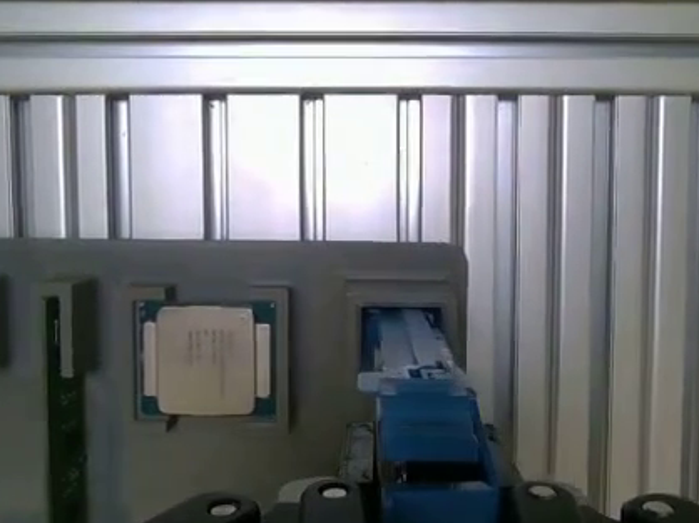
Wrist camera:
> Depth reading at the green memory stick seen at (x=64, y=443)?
26.0 cm
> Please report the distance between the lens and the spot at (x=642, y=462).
27.5 cm
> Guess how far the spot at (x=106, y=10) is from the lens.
26.3 cm
